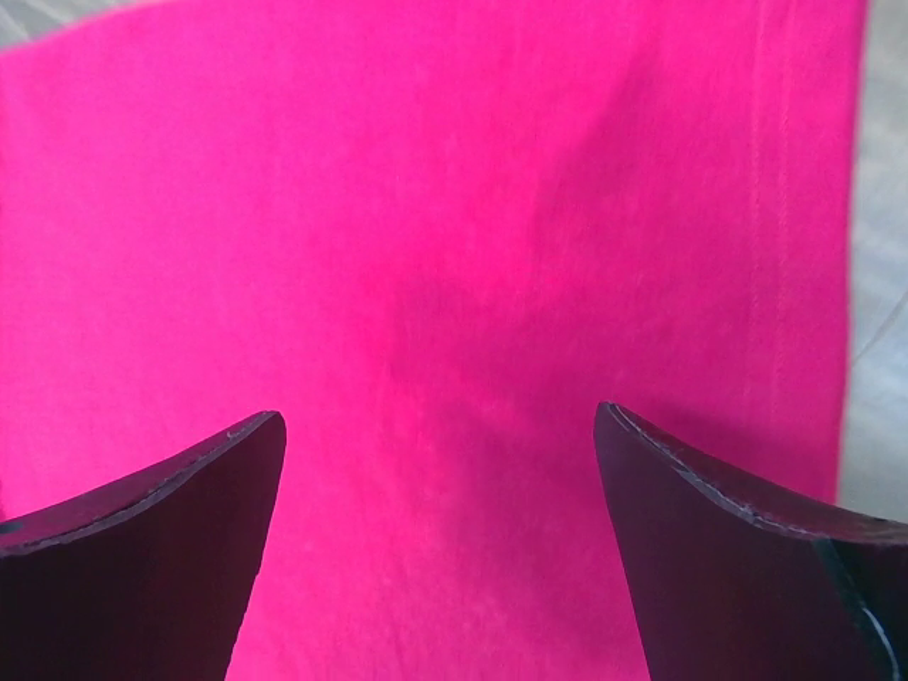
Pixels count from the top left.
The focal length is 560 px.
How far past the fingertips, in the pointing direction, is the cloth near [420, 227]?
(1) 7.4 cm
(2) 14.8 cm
1
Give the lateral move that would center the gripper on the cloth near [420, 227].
left by 0.7 cm
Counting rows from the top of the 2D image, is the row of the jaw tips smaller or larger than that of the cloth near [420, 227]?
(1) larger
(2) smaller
1
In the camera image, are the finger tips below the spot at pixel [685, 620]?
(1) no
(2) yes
1
